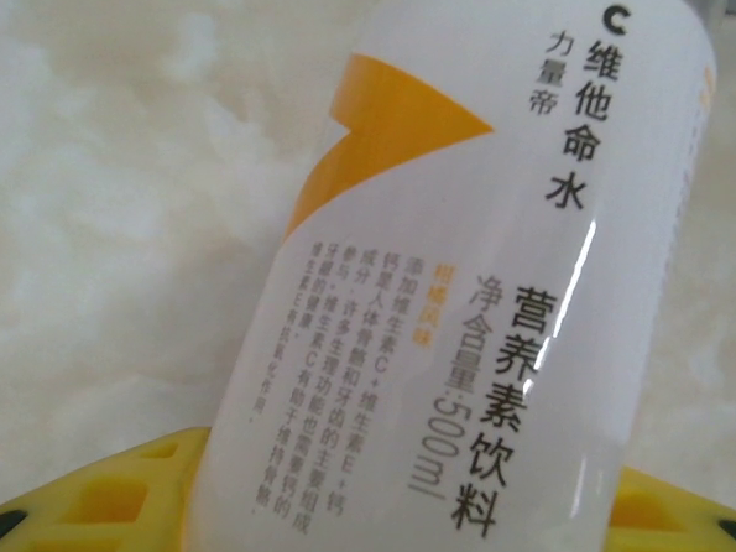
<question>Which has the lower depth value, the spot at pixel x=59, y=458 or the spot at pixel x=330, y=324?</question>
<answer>The spot at pixel x=330, y=324 is in front.</answer>
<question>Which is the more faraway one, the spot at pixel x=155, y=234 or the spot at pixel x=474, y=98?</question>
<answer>It would be the spot at pixel x=155, y=234.</answer>
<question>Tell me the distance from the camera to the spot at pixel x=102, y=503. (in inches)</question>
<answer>3 inches or so.</answer>
